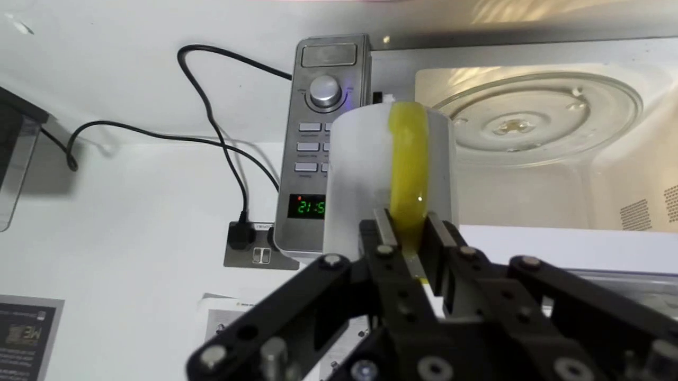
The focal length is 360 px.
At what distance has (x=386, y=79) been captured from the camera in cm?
40.4

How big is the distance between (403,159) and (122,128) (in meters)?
0.715

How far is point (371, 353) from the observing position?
81mm

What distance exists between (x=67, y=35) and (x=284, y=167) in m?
0.344

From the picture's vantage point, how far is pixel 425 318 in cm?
8.6

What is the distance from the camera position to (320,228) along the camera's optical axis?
33.6 centimetres

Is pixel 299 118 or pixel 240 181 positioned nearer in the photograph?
pixel 299 118

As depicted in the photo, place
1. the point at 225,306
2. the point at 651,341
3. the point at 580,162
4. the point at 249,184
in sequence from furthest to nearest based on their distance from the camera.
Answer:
the point at 249,184, the point at 225,306, the point at 580,162, the point at 651,341

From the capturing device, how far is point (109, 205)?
75.8 centimetres

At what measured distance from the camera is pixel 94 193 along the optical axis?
771 millimetres

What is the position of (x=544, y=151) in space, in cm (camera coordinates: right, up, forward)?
(32.5, 6.0, 56.0)

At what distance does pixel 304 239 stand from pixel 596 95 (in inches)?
14.60

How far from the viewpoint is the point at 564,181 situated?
602 mm

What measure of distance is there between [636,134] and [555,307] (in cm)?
49.4

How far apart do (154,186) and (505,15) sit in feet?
2.251

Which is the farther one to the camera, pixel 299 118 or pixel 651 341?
pixel 299 118

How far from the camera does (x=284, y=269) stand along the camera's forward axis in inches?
25.81

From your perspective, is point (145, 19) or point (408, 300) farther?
point (145, 19)

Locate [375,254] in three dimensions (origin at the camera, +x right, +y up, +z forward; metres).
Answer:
(0.015, -0.022, 0.125)

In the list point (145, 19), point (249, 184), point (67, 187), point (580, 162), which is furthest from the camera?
point (67, 187)

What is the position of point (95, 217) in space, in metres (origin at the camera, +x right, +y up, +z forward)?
(-0.497, -0.057, 0.756)

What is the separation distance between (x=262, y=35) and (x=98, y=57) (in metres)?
0.243

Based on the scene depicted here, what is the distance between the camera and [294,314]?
3.73 inches
